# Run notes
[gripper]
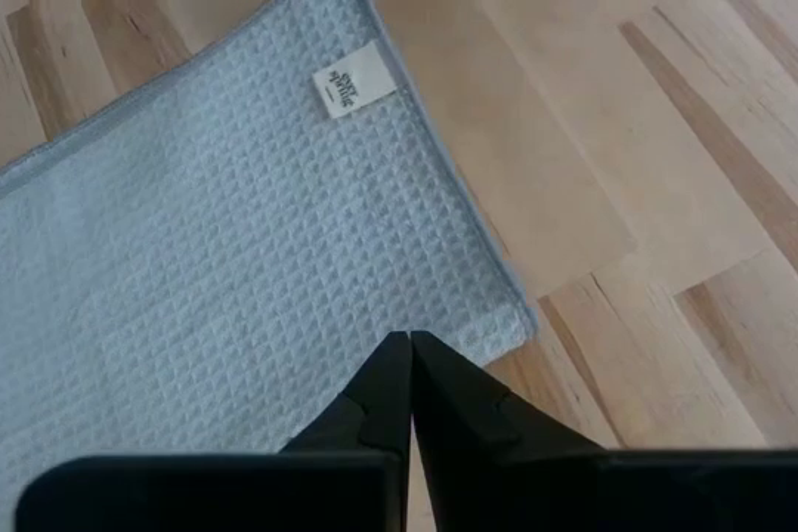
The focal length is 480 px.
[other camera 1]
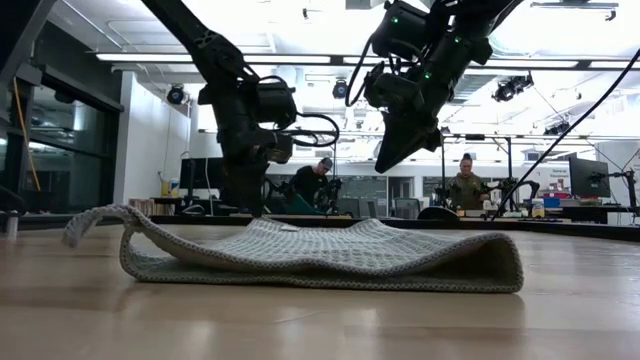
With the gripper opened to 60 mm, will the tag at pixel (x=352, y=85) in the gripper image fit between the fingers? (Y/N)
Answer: Y.
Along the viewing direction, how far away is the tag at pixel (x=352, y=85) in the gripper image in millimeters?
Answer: 220 mm.
